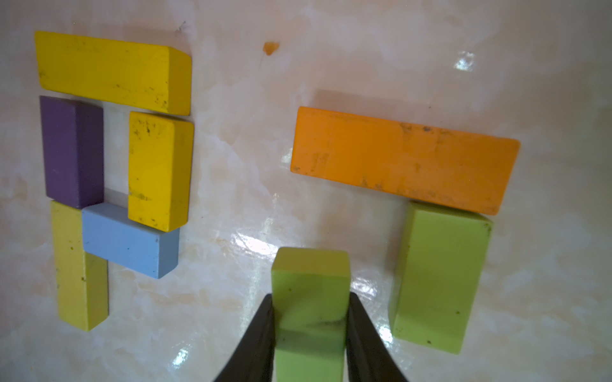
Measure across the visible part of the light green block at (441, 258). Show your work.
Real size: about 6.2 cm
Edge pixels: (423, 344), (452, 208)
Size in pixels = sqrt((452 - 423)^2 + (344 - 208)^2) = 139 px
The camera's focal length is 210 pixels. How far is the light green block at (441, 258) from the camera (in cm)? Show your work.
Distance from the camera = focal length * real size / size in pixels = 210 * 6.2 / 139 = 9.4 cm
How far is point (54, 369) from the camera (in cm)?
20.0
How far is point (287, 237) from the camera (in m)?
0.124
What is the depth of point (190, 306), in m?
0.149
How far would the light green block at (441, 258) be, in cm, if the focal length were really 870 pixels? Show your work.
Distance from the camera = focal length * real size / size in pixels = 870 * 6.2 / 139 = 38.8 cm
